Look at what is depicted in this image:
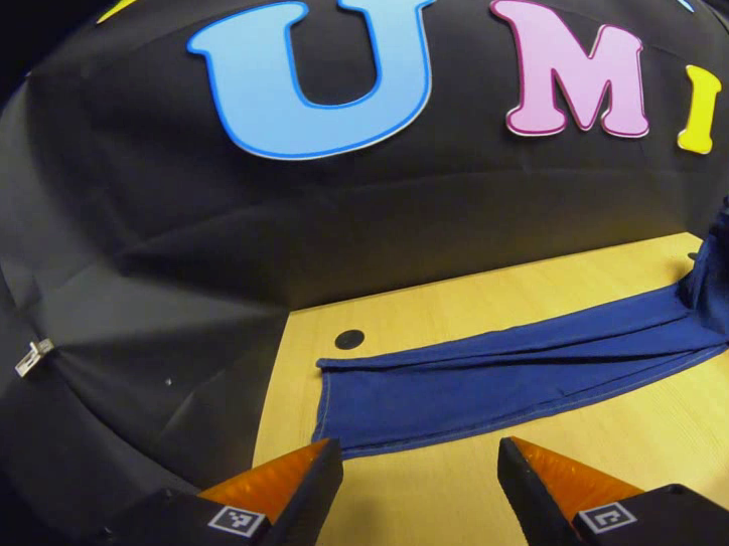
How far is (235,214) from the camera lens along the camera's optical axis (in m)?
0.472

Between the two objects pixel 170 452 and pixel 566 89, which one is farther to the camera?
pixel 170 452

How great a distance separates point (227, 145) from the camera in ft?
1.293

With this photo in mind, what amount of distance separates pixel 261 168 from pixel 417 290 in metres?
0.389

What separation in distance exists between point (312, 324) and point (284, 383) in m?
0.162

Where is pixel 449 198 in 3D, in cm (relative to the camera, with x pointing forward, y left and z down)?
(49.0, -13.2, -13.8)

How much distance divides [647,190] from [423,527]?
0.792 metres

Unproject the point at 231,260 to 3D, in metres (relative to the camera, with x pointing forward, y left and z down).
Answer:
(0.531, 0.234, -0.027)

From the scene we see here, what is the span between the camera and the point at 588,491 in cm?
6.5

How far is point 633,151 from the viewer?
41.3 centimetres

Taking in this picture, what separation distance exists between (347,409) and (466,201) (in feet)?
1.332

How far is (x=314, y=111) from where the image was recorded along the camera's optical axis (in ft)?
1.225

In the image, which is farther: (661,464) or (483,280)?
(483,280)

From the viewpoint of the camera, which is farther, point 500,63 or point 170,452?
point 170,452

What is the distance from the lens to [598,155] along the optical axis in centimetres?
42.6

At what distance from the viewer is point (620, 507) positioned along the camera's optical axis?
45 millimetres

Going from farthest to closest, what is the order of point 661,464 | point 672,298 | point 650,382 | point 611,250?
point 611,250, point 672,298, point 650,382, point 661,464

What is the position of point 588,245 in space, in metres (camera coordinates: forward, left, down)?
(0.572, -0.477, -0.078)

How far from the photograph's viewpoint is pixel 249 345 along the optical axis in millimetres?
628

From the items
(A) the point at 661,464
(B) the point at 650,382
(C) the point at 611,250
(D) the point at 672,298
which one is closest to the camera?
(A) the point at 661,464

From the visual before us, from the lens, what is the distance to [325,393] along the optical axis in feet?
1.462

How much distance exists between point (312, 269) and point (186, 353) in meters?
0.328

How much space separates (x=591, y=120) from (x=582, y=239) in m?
0.299
